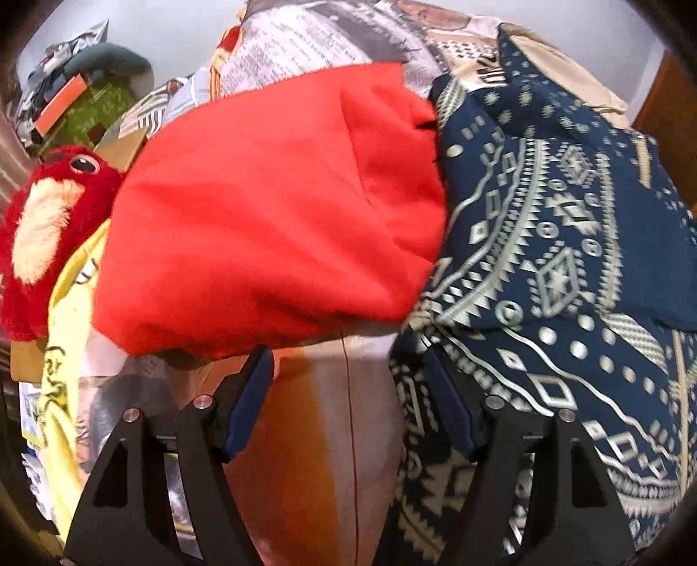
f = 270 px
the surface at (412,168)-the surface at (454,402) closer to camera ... the surface at (454,402)
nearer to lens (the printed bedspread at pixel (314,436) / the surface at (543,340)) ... the surface at (543,340)
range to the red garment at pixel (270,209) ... 0.124 meters
